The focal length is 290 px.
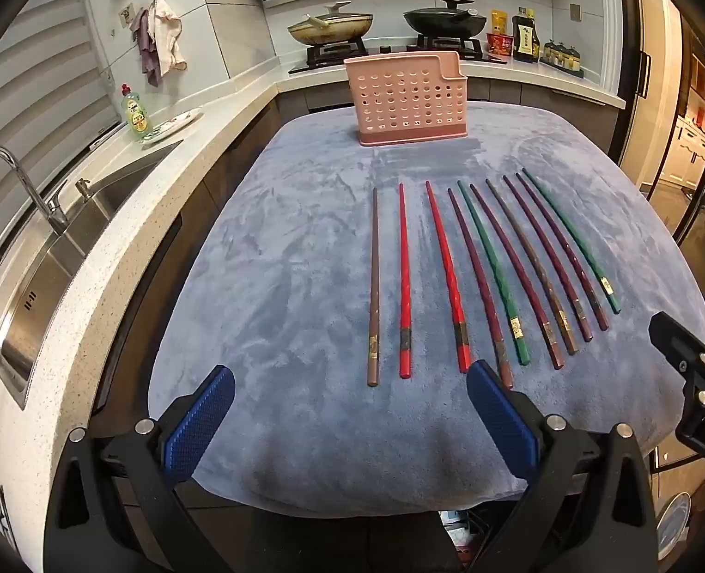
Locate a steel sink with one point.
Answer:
(61, 259)

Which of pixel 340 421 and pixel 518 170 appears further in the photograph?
pixel 518 170

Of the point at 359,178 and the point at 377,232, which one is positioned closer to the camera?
the point at 377,232

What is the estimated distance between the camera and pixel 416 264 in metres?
0.26

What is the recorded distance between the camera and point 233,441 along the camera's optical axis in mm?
182

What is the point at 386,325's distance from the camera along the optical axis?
0.737 feet

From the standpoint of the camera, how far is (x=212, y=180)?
1.460 ft

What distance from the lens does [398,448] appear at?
166 millimetres

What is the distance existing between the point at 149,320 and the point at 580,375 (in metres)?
0.45

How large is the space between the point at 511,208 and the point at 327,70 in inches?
28.91

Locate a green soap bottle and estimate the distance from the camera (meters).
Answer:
(136, 113), 0.597 meters

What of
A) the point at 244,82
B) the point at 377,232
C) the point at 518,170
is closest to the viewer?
the point at 377,232

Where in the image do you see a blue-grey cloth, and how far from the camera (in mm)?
(278,277), 274 mm

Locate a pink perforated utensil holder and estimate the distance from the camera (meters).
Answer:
(408,101), 0.352 meters

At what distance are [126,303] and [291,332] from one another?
203 millimetres

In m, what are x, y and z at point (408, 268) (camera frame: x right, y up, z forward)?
(0.050, 0.016, 0.254)

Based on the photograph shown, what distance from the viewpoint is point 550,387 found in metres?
0.16

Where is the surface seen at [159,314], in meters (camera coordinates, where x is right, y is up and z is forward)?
(-0.253, -0.039, 0.310)

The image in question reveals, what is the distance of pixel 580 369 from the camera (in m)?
0.16

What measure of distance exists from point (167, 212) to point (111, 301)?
0.493 ft

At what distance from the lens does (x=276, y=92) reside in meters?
0.69
